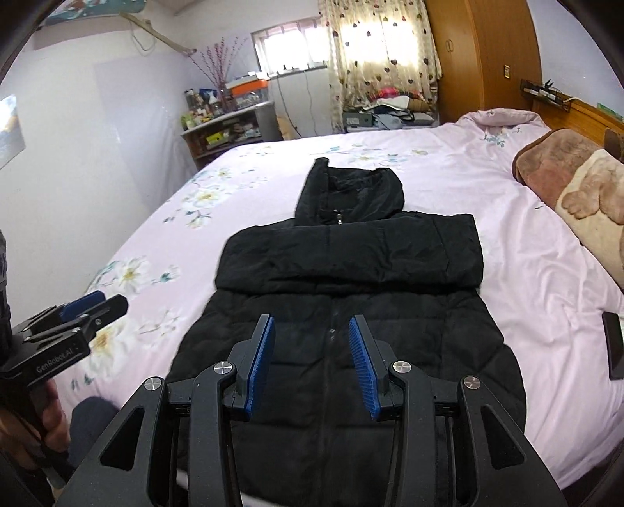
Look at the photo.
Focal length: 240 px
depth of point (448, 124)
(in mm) 1026 mm
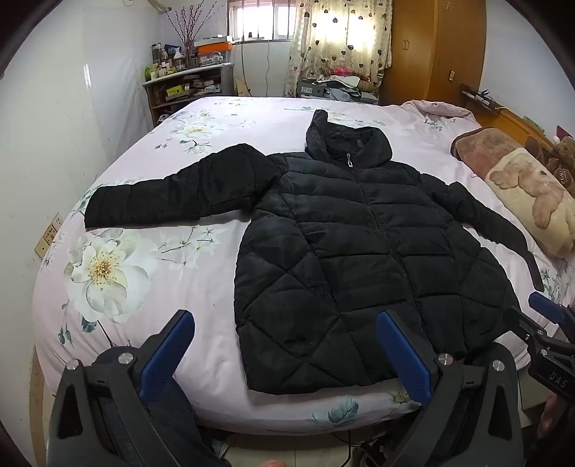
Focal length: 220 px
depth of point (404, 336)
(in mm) 79 mm
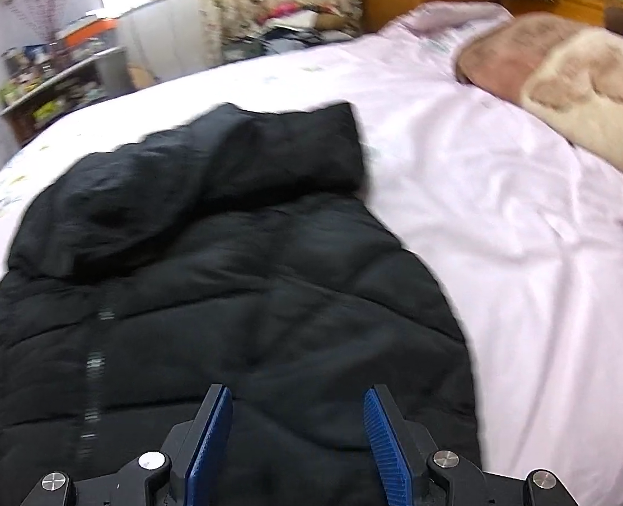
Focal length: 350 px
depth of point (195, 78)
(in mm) 1032 mm
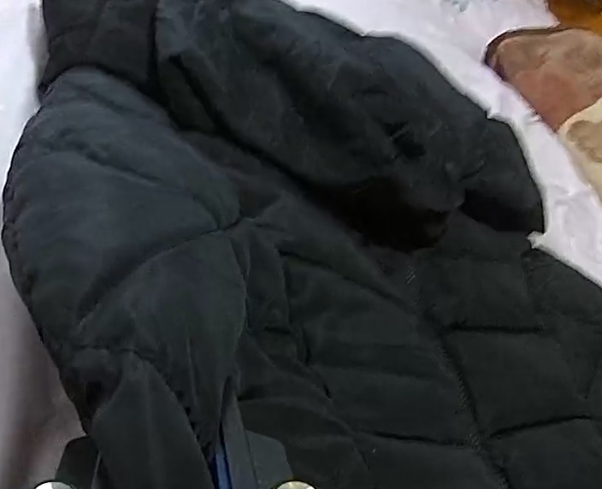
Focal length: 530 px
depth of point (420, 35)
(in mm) 893 mm
